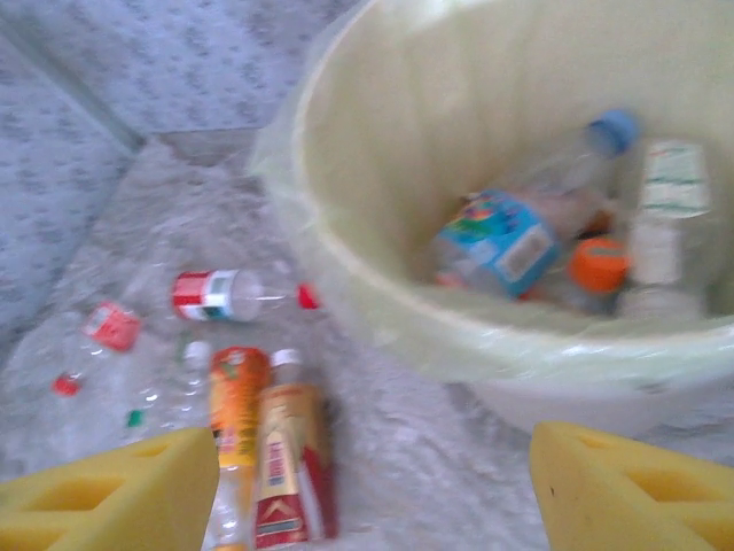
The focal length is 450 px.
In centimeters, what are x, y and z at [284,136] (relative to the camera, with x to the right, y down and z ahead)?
(-4.2, -7.0, 22.5)

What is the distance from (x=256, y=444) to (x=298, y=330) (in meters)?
0.14

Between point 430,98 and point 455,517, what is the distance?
0.34 meters

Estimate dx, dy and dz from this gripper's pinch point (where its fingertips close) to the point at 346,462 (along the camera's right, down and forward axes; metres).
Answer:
(-0.022, 0.146, 0.343)

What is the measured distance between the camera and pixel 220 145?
2.523 ft

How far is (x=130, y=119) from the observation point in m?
0.86

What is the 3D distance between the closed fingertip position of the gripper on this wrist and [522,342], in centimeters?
6.5

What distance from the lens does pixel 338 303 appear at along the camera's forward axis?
18.1 cm

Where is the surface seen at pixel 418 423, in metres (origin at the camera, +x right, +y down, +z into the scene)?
(0.048, 0.141, 0.431)

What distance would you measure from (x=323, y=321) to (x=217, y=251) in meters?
0.22

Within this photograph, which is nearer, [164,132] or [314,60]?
[314,60]

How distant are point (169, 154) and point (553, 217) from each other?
71.4cm

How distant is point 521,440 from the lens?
0.39 meters

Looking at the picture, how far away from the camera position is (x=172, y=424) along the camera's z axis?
529mm

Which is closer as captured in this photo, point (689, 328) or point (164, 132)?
point (689, 328)

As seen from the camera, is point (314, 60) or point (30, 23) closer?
point (314, 60)

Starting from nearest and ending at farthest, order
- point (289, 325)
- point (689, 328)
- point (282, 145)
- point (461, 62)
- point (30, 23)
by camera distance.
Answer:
1. point (689, 328)
2. point (282, 145)
3. point (461, 62)
4. point (289, 325)
5. point (30, 23)

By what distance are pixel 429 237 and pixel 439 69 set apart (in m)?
0.14

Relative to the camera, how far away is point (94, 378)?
2.005ft

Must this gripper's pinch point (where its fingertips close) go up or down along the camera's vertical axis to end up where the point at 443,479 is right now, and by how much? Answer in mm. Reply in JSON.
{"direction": "down", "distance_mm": 147}

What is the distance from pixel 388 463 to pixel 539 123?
1.072ft

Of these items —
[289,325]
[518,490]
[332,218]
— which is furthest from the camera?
[289,325]

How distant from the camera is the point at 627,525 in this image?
0.197ft

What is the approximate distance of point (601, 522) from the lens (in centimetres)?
6.7

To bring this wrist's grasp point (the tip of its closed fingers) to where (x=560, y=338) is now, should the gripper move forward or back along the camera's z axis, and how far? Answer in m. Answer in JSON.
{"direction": "forward", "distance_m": 0.038}

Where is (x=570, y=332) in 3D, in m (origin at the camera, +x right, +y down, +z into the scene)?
(0.059, 0.017, 0.131)

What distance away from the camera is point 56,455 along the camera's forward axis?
562mm
